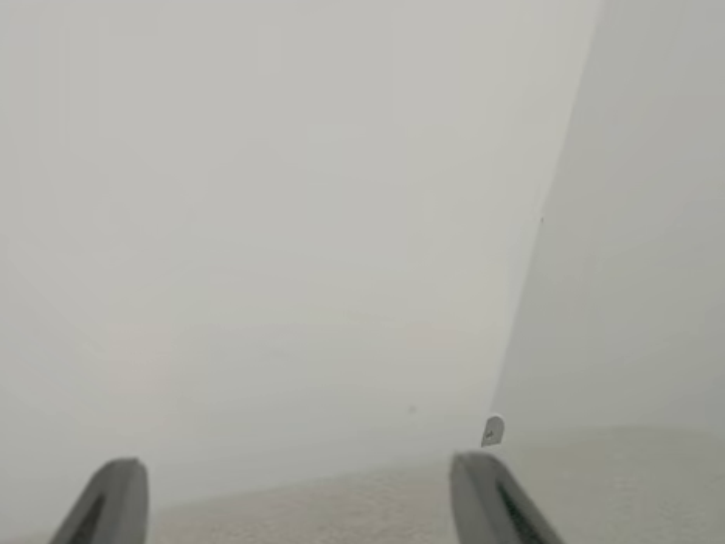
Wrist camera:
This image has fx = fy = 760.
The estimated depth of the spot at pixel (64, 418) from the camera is four hundred eighty-two millimetres.
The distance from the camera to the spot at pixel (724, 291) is one thousand twenty-nine millimetres.
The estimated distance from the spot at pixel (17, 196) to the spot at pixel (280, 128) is one hundred seventy-nine millimetres.
